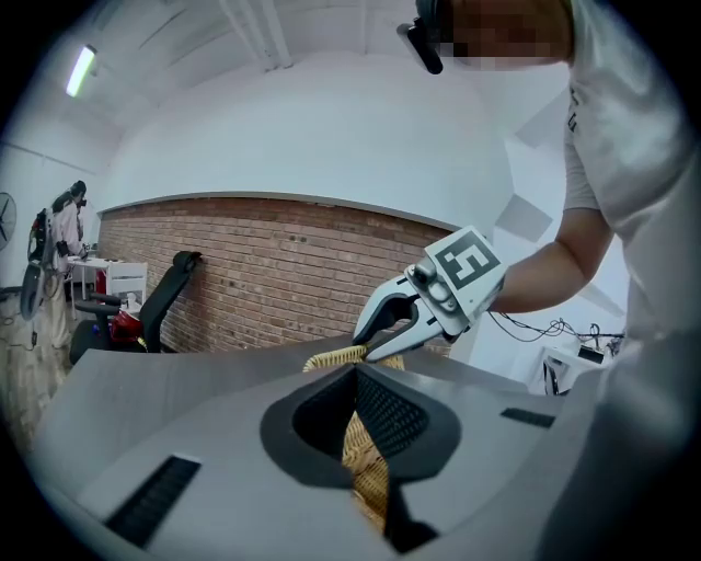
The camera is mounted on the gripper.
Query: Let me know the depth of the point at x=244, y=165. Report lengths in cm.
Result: 80.9 cm.
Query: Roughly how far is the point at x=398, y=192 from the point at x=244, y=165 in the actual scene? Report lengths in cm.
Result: 96.3 cm.
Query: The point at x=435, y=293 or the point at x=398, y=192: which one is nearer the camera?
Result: The point at x=435, y=293.
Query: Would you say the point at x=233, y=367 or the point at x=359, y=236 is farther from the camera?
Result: The point at x=359, y=236.
